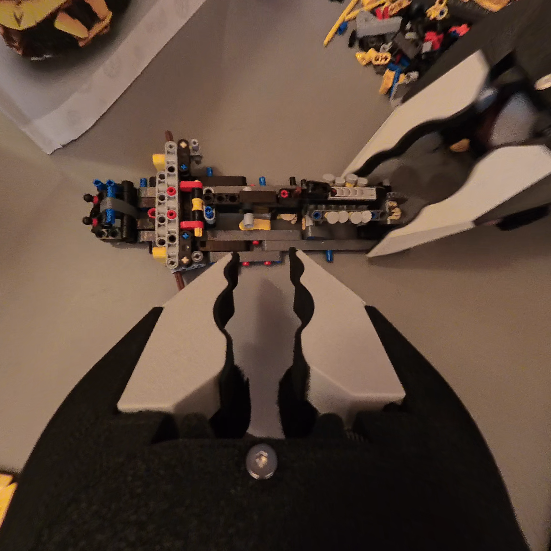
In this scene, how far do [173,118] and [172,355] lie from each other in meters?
0.215

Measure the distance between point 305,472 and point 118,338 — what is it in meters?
0.166

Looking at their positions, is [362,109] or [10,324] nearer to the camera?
[10,324]

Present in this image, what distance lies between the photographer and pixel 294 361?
90 mm

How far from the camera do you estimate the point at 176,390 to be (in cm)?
6.5

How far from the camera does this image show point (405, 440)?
57mm

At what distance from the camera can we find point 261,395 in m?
0.176

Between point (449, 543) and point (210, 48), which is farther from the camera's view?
point (210, 48)

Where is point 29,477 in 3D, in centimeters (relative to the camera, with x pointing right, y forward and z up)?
(-4.8, 4.8, -3.9)

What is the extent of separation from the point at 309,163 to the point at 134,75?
16.2 centimetres

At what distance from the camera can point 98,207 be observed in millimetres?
173

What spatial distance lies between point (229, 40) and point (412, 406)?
0.316 meters

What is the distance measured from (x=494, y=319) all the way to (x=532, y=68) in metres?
0.166

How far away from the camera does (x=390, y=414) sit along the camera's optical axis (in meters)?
0.062

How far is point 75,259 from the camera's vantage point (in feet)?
0.587

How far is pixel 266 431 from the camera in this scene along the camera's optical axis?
6.74 inches

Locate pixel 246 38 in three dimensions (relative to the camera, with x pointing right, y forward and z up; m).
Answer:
(-0.028, 0.248, 0.221)

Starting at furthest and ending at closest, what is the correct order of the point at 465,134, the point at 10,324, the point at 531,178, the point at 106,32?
1. the point at 465,134
2. the point at 106,32
3. the point at 10,324
4. the point at 531,178

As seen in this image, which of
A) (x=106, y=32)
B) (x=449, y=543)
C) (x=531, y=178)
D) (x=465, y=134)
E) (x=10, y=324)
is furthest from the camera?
(x=465, y=134)

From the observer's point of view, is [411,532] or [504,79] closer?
[411,532]

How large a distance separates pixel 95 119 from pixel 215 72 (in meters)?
0.109

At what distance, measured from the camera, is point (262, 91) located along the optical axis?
23.6 cm

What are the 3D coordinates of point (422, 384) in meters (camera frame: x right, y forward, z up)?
(0.038, 0.069, -0.028)
